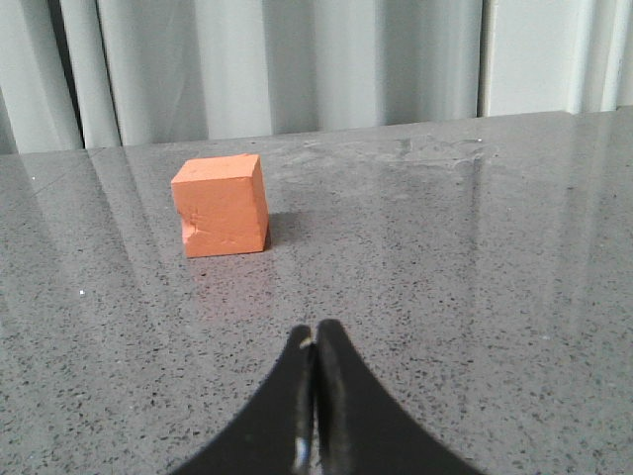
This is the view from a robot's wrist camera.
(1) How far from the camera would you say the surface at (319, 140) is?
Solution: 27 inches
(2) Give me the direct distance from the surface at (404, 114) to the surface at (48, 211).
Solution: 19 inches
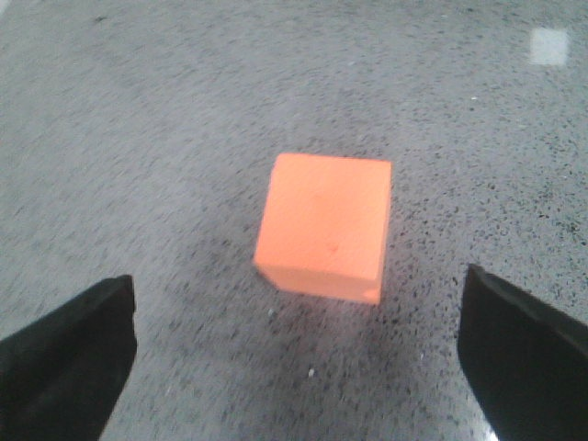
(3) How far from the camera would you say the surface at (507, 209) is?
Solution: 10 inches
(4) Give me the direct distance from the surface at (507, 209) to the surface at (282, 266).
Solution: 6 inches
